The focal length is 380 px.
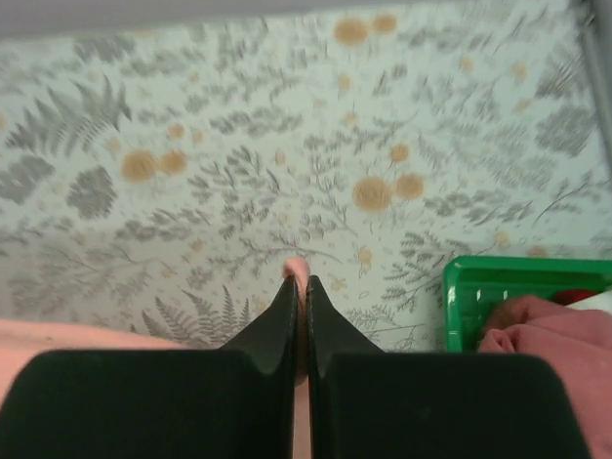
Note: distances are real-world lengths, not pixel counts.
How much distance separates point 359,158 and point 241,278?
17.9 centimetres

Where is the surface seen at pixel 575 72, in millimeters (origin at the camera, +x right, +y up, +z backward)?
(297, 173, -421)

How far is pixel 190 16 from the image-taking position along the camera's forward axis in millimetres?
473

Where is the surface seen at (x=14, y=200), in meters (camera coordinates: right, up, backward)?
(-0.333, 0.033, -0.434)

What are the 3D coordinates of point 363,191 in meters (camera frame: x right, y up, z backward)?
(0.061, 0.039, -0.406)

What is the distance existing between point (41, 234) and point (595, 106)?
62.4 centimetres

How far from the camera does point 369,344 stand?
8.1cm

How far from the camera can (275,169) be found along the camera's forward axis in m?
0.419

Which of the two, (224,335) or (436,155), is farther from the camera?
(436,155)

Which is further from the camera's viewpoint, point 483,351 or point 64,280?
point 64,280

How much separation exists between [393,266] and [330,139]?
154 millimetres

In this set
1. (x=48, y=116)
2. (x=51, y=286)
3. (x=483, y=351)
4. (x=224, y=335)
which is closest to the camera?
(x=483, y=351)

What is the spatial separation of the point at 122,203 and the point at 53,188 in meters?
0.087

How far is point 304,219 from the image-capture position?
0.403m

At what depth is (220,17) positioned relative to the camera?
47.3cm

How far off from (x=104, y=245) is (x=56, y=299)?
75 millimetres

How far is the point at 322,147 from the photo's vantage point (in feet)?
1.381

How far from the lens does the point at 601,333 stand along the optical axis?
0.847 ft

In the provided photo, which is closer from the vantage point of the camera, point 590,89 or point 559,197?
point 559,197

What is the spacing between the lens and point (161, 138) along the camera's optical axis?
0.438 metres

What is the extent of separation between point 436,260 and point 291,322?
0.316m

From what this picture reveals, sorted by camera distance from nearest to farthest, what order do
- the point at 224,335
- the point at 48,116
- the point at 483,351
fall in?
the point at 483,351
the point at 224,335
the point at 48,116

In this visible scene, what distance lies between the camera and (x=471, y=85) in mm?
426
